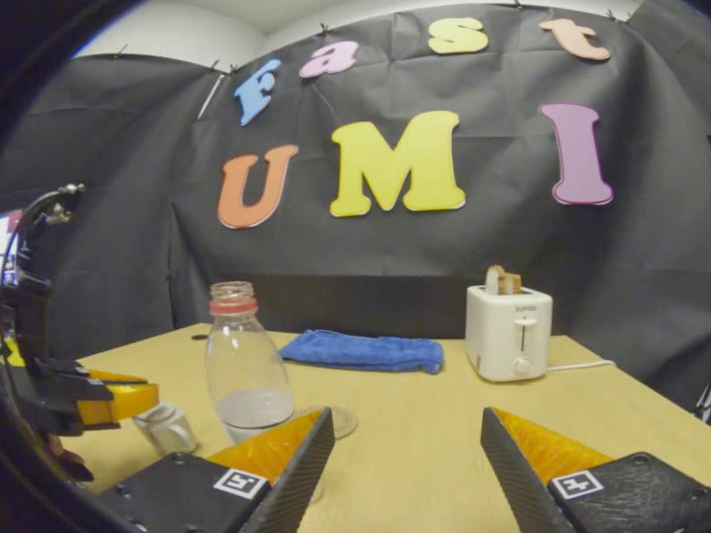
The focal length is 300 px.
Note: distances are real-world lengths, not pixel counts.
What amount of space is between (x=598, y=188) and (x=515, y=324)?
429 millimetres

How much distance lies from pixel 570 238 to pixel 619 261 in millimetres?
138

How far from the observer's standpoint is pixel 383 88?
31.54 inches

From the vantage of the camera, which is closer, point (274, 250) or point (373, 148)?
point (373, 148)

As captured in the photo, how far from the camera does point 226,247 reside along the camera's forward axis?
1.02m

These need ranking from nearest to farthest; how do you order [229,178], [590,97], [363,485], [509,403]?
[363,485] < [509,403] < [590,97] < [229,178]

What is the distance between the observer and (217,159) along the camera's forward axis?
3.761 ft

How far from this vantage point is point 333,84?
899 millimetres

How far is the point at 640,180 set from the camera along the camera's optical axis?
41.4 centimetres

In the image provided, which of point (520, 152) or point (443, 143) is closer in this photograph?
point (520, 152)

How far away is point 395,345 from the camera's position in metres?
0.63

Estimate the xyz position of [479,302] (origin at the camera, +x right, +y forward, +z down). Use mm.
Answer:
(215, 478, 72)

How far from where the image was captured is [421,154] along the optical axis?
2.334 feet

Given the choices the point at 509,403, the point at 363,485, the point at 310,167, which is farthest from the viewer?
the point at 310,167

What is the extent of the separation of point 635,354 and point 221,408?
79.6 cm

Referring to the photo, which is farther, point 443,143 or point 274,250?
point 274,250

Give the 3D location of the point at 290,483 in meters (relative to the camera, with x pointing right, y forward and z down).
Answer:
(-0.027, 0.073, 0.081)

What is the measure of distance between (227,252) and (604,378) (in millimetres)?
1152

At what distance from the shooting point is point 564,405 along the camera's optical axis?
0.29 meters

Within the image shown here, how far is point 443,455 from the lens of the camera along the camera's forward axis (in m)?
0.25

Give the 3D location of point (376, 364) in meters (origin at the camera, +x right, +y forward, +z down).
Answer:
(0.036, 0.546, 0.216)

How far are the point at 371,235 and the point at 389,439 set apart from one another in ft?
1.87

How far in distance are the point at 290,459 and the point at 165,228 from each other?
59.00 inches
